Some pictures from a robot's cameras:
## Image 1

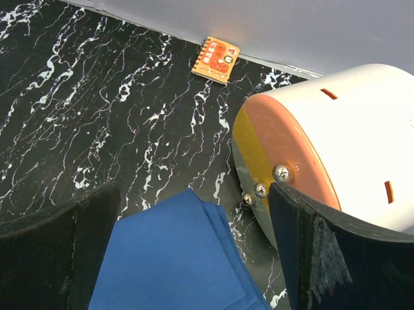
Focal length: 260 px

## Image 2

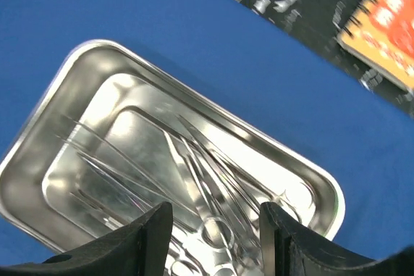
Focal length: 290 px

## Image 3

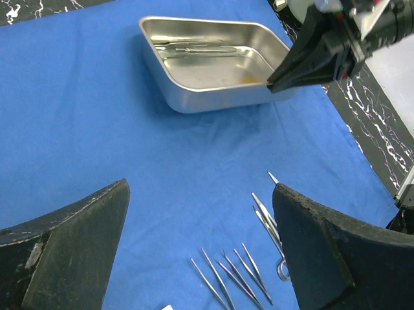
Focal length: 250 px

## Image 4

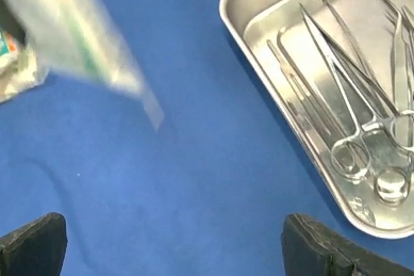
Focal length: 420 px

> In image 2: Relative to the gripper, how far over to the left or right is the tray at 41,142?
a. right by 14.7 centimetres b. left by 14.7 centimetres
b
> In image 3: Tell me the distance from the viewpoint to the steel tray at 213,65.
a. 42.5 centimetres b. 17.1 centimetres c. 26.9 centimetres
a
